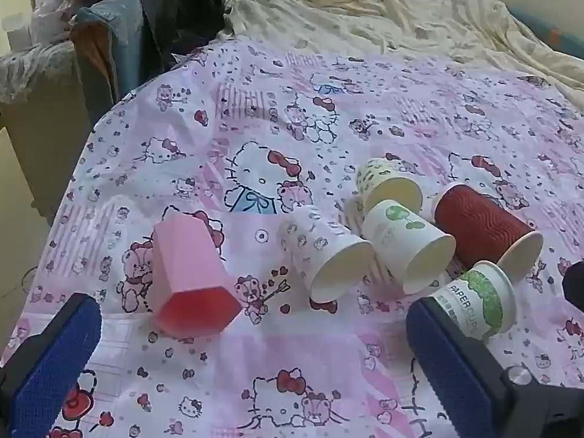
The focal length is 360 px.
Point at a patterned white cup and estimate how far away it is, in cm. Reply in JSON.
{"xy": [326, 252], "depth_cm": 28.2}
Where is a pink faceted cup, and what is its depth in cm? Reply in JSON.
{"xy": [190, 281], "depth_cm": 25.0}
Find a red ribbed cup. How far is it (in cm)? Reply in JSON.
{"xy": [483, 229], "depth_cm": 31.2}
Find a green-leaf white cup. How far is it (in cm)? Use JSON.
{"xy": [407, 243], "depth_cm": 29.9}
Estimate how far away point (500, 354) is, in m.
0.26
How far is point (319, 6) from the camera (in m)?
1.33
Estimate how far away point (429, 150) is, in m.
0.53
